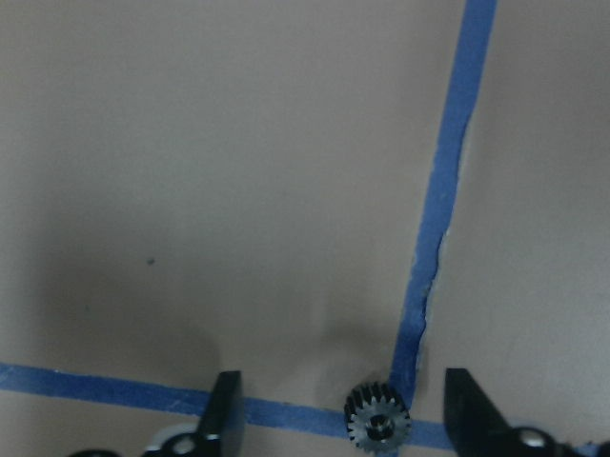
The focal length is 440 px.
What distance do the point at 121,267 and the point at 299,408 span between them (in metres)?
0.08

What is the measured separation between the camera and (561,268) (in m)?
0.15

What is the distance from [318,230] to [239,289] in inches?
1.34

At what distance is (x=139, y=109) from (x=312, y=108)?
0.06 metres

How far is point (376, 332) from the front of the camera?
0.15 metres

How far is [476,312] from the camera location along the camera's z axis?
0.507 feet

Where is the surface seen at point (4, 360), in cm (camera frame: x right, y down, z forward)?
(-10.7, 4.6, 15.5)

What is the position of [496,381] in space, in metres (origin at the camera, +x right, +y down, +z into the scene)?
(0.068, 0.054, 0.158)

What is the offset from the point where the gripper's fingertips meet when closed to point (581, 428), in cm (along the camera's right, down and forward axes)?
(8.8, 1.6, 0.1)

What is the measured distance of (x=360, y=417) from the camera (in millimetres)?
149

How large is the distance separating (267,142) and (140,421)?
0.11 metres

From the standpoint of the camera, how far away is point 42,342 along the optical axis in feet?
0.51

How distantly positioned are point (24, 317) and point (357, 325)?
0.381ft

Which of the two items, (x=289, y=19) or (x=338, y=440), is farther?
(x=338, y=440)

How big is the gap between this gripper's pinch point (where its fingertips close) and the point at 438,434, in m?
0.04

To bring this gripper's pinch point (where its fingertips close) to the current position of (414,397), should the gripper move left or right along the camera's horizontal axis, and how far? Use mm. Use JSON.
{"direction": "right", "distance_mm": 26}

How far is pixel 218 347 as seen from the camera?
0.510 ft

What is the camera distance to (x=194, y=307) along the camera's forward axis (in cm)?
15.3

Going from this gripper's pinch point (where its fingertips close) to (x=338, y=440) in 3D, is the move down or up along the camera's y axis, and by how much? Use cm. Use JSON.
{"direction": "down", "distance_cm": 1.9}

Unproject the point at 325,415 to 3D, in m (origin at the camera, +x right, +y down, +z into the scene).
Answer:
(0.006, 0.067, 0.159)

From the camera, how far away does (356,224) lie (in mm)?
150

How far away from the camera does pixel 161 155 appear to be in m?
0.15

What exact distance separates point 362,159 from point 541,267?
0.07m
